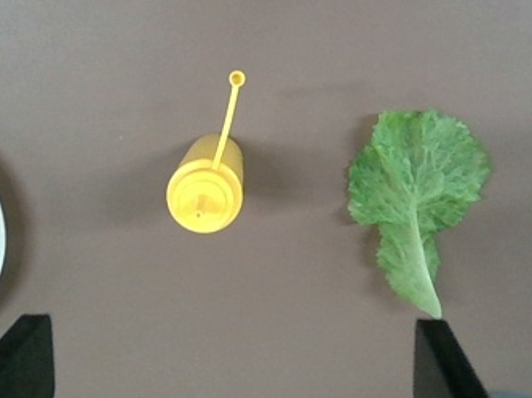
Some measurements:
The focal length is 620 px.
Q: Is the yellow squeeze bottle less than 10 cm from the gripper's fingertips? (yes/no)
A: no
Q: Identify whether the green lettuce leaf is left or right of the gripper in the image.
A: right
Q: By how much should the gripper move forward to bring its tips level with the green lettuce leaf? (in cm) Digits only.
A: 35.2
